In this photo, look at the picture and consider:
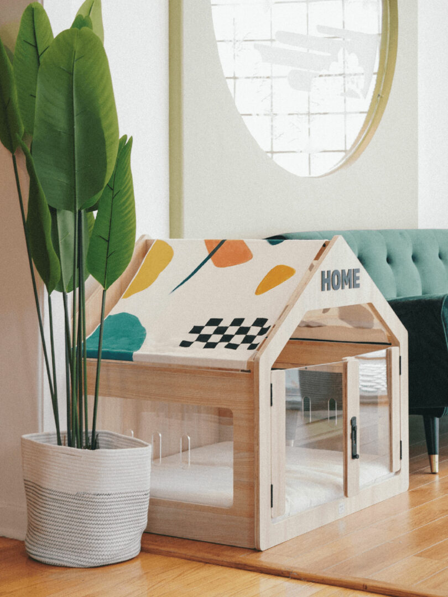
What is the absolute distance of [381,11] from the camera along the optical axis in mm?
4293

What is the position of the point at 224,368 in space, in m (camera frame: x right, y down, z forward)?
(0.00, 0.18, 2.19)

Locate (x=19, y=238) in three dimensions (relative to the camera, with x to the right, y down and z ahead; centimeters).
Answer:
(-58, -17, 238)

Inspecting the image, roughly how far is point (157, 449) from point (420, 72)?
2950 mm

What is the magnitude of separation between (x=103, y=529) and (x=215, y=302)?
2.38 feet

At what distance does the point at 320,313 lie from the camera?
2.56 m

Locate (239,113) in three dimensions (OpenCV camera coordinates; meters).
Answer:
(0.06, -0.74, 3.32)

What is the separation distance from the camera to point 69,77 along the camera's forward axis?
1.92 meters

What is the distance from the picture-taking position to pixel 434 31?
4602 millimetres

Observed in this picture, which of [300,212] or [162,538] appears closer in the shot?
[162,538]

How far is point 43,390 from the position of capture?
237 cm

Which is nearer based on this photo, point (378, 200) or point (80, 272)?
point (80, 272)

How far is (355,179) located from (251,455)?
2174mm

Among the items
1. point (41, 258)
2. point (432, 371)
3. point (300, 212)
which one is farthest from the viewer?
point (300, 212)

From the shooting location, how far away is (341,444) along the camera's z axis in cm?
239

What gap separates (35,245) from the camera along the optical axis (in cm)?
206

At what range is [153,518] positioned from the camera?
7.59 ft

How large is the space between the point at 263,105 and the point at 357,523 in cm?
197

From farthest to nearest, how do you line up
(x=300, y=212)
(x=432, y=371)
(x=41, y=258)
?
1. (x=300, y=212)
2. (x=432, y=371)
3. (x=41, y=258)

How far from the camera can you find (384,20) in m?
4.30

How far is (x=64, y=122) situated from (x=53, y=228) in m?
0.31

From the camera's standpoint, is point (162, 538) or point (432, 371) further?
point (432, 371)

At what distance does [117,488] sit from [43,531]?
0.22m
